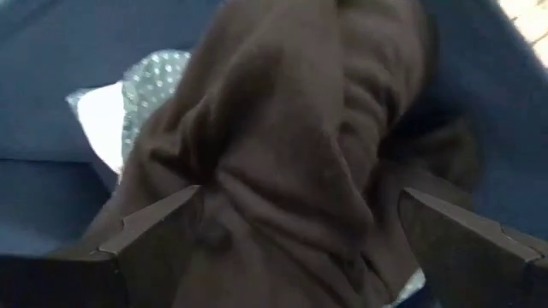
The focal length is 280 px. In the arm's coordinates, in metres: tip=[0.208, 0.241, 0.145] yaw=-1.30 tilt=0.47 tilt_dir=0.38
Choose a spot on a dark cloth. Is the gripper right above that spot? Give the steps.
Dark cloth: at (299, 146)
Spot straight below the gripper: (301, 204)
Gap right in the picture ≈ -0.002 m
Gap up in the picture ≈ 0.019 m
Picture right, in the arm's axes = (cos(yaw), sin(yaw)) = (cos(-1.30), sin(-1.30)) = (0.267, -0.964)
Picture up, in the arm's axes = (-sin(yaw), cos(yaw)) = (0.964, 0.267)
Move = gap right × picture right + gap up × picture up = -0.002 × (0.267, -0.964) + 0.019 × (0.964, 0.267) = (0.018, 0.007) m
New position = tip + move = (0.208, 0.241) + (0.018, 0.007) = (0.226, 0.248) m
Distance to move = √(0.018² + 0.007²) = 0.019 m
Lined up (within 0.02 m)? 0.019 < 0.02, so yes
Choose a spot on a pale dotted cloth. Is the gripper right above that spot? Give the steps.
Pale dotted cloth: at (151, 73)
Spot straight below the gripper: (301, 204)
Gap right in the picture ≈ -0.086 m
Gap up in the picture ≈ 0.075 m
Picture right, in the arm's axes = (cos(yaw), sin(yaw)) = (cos(-1.30), sin(-1.30)) = (0.267, -0.964)
Picture up, in the arm's axes = (-sin(yaw), cos(yaw)) = (0.964, 0.267)
Move = gap right × picture right + gap up × picture up = -0.086 × (0.267, -0.964) + 0.075 × (0.964, 0.267) = (0.049, 0.103) m
New position = tip + move = (0.208, 0.241) + (0.049, 0.103) = (0.257, 0.344) m
Distance to move = √(0.049² + 0.103²) = 0.114 m
Lined up (within 0.02 m)? 0.114 ≥ 0.02, so no
